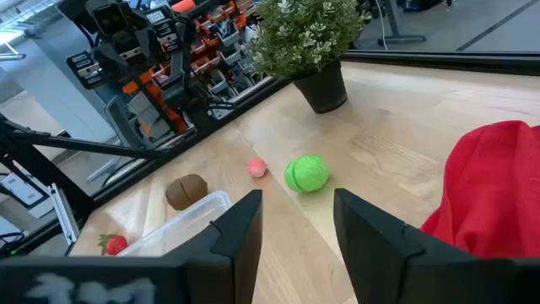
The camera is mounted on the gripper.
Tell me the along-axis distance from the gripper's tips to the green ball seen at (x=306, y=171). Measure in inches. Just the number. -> 7.5
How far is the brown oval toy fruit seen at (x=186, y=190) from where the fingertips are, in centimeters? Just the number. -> 34.9
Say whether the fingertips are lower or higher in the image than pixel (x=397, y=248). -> higher
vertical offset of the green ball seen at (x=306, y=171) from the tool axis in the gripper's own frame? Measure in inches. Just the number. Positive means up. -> -2.9
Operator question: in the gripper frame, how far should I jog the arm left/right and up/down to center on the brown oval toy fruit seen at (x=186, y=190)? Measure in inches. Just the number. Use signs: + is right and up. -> (-5.6, -5.8)
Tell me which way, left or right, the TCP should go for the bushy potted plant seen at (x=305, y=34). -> right
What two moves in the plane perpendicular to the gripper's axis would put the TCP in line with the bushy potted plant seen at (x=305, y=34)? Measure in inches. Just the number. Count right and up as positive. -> (1.4, 3.1)
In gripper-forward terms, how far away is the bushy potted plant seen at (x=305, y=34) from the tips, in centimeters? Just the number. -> 31.4
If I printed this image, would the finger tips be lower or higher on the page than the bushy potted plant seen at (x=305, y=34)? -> lower
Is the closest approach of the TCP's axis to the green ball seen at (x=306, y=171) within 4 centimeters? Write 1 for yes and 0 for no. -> 0
